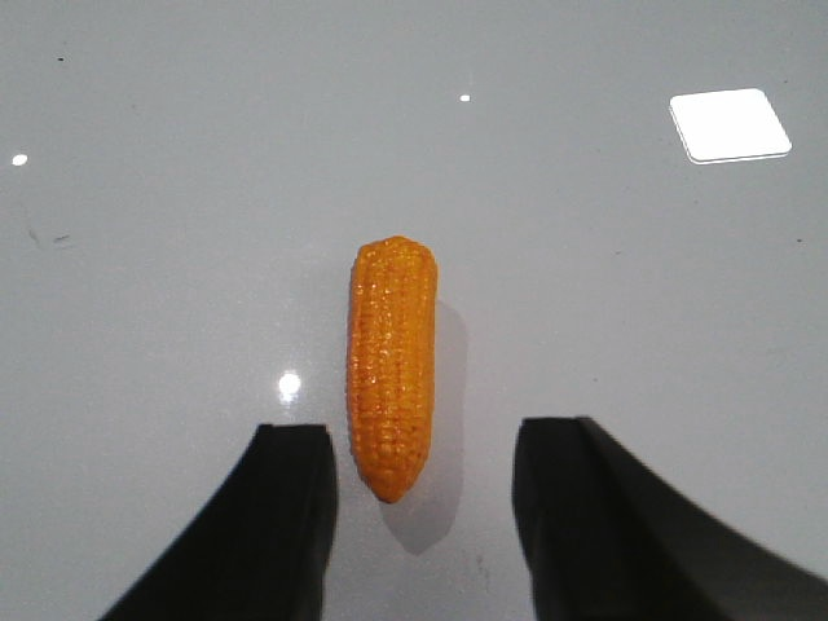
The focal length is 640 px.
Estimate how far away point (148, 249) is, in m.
0.41
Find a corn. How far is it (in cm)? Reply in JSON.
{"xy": [395, 268], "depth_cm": 32.3}
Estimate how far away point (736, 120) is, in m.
0.42
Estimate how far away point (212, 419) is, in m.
0.33
